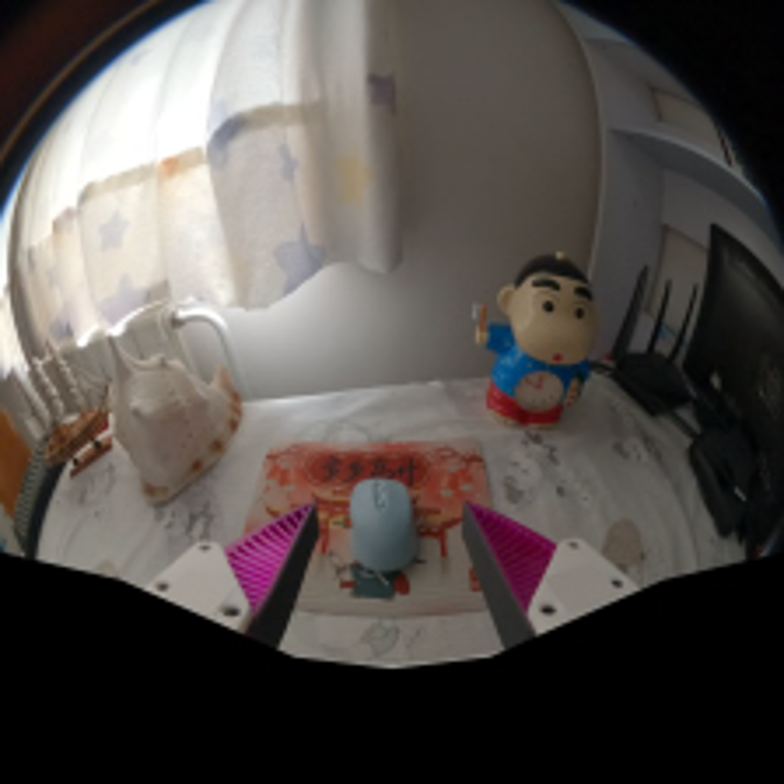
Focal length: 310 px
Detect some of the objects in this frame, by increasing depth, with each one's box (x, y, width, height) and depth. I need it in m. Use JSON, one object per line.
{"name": "light blue computer mouse", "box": [350, 480, 70, 90], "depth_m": 0.253}
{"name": "cartoon boy figurine", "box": [476, 252, 119, 175], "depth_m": 0.329}
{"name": "red mouse pad", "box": [245, 438, 245, 178], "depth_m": 0.330}

